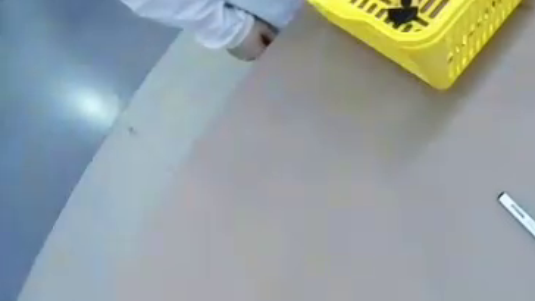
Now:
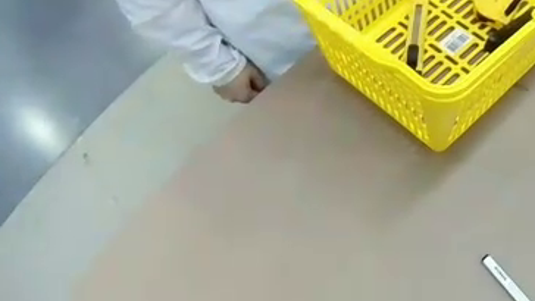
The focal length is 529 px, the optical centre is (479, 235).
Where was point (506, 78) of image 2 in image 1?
[502, 3]
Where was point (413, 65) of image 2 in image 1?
[408, 3]
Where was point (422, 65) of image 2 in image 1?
[417, 0]
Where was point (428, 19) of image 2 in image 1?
out of view
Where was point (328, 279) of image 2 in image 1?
[346, 234]
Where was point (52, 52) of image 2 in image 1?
[80, 35]
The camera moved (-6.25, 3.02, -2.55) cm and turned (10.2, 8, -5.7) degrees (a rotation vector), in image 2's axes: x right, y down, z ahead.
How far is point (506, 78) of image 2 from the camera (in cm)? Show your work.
Match in image 1: (502, 3)
Lens distortion: too large to triangulate
Depth ≈ 58.0 cm
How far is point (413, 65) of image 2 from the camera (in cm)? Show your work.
Match in image 1: (408, 3)
Lens distortion: too large to triangulate
Depth ≈ 63.0 cm
